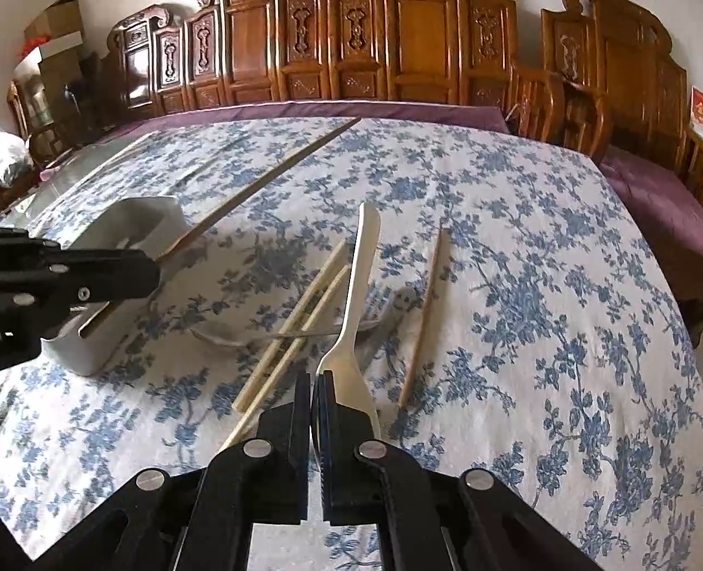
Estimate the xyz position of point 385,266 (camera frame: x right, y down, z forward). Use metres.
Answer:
(0.031, -0.018, 0.309)

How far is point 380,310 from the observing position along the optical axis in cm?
27.1

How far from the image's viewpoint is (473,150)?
0.500m

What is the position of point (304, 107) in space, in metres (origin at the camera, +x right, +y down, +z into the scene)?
(-0.149, -0.629, 1.081)

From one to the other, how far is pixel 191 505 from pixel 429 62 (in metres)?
1.312

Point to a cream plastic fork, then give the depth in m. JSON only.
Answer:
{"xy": [360, 279], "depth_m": 0.161}

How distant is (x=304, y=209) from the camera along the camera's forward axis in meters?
0.383

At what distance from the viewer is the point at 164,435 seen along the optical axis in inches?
7.62

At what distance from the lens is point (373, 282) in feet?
0.963

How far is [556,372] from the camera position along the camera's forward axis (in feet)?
0.723

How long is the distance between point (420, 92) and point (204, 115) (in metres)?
0.854

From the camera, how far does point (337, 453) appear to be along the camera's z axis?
7.9 cm

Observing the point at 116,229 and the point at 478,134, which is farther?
the point at 478,134

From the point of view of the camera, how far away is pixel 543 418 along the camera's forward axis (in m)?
0.196

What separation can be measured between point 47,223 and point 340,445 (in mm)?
682

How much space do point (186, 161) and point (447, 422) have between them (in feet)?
1.894

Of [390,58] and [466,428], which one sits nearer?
[466,428]

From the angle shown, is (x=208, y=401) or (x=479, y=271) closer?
(x=208, y=401)
